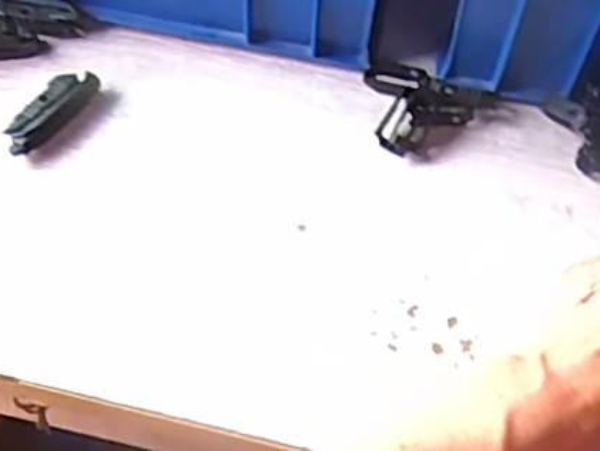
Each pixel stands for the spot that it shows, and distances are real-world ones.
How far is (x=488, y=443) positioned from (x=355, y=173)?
219mm

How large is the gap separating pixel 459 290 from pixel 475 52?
0.18 metres

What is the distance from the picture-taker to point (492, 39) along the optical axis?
542 mm

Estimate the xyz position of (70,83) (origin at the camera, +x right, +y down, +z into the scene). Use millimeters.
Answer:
(-155, -96, 540)

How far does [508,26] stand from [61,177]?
0.31 metres

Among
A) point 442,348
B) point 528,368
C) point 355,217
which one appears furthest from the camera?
point 355,217

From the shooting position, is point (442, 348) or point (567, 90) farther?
point (567, 90)

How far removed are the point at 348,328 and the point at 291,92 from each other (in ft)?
0.63

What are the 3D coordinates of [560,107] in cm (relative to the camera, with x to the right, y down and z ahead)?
(17.9, -8.1, 54.6)

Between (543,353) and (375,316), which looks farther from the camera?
(375,316)

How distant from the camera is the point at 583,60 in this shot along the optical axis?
531 mm

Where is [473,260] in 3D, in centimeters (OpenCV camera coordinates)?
(10.8, 2.2, 49.2)

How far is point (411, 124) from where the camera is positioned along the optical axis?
54.7 cm

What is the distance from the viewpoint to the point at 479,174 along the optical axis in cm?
53.4

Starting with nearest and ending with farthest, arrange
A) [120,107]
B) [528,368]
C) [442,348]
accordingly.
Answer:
[528,368]
[442,348]
[120,107]

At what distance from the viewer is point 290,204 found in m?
0.52

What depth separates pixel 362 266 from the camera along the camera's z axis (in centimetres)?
48.5

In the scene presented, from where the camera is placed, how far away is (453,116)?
552 mm

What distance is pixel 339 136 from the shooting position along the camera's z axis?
1.787 feet

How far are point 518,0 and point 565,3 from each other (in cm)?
2.9

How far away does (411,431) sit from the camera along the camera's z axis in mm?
366

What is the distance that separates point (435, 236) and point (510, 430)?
0.529 feet

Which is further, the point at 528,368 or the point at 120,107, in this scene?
the point at 120,107
